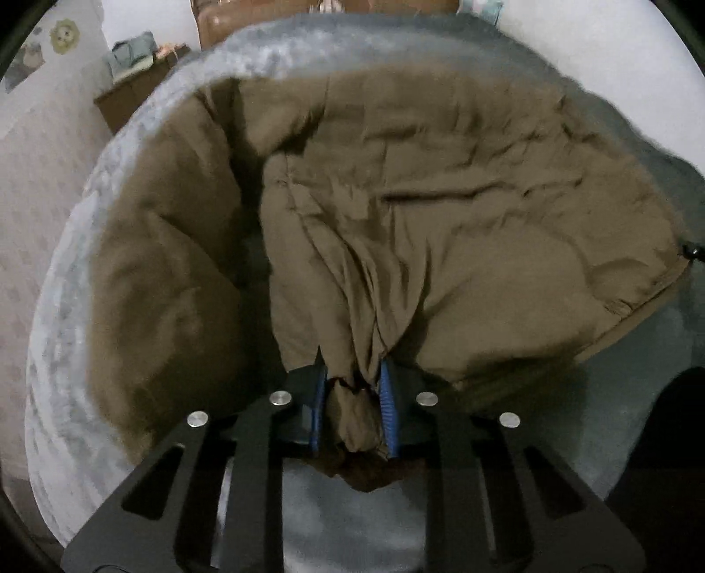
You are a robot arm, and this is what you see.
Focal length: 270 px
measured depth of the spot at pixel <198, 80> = 57.3 centimetres
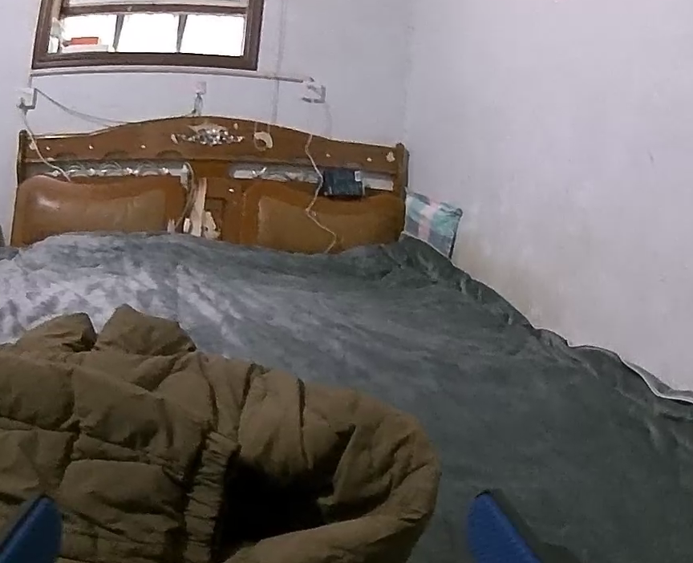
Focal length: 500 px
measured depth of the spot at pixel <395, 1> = 220.2 centimetres
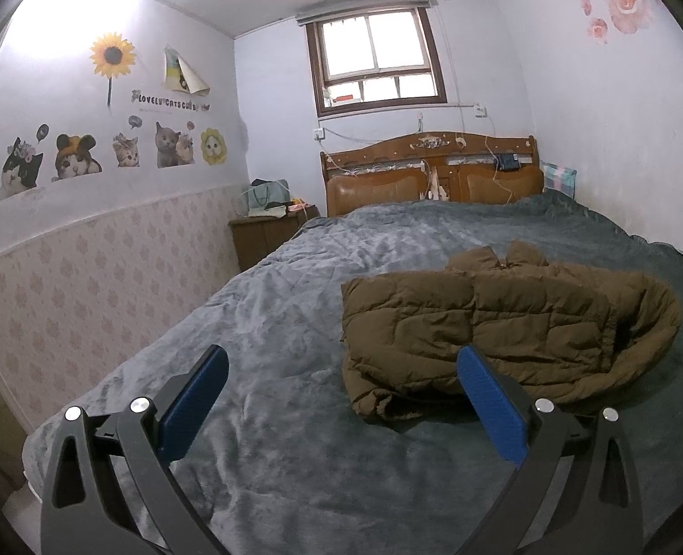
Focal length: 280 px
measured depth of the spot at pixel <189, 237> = 161.1 centimetres
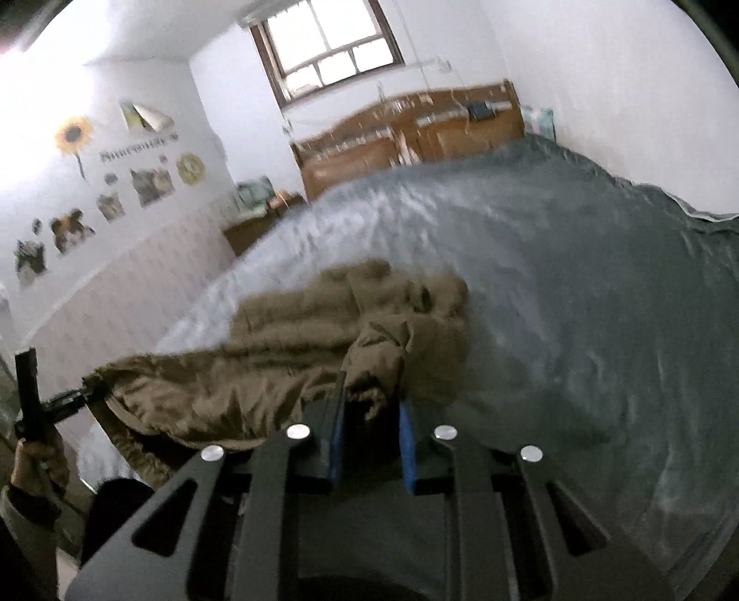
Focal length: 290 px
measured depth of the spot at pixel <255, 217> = 201.9 centimetres
